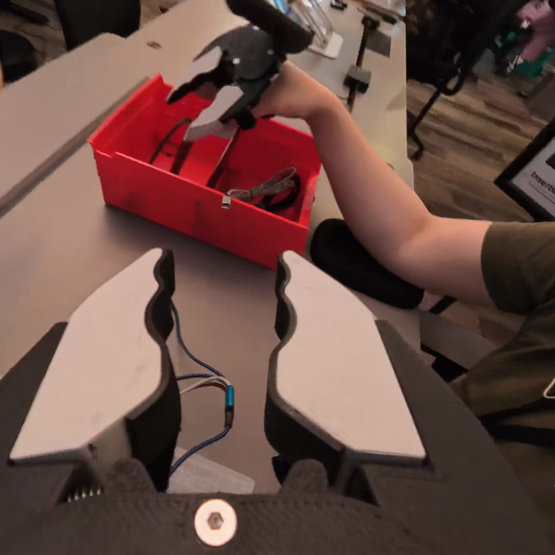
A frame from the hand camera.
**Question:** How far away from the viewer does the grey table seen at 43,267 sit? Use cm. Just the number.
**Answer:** 38.1

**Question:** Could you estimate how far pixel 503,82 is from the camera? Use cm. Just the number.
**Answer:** 410.9

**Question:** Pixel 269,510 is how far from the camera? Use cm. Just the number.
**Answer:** 5.1

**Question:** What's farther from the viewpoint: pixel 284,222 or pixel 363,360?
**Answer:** pixel 284,222

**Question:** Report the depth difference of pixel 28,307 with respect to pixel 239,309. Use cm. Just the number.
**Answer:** -10.2

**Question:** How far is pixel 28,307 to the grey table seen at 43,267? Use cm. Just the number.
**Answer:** 5.6

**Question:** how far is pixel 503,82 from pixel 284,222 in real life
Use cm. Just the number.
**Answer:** 478.1

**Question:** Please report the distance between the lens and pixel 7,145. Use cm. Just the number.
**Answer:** 46.4

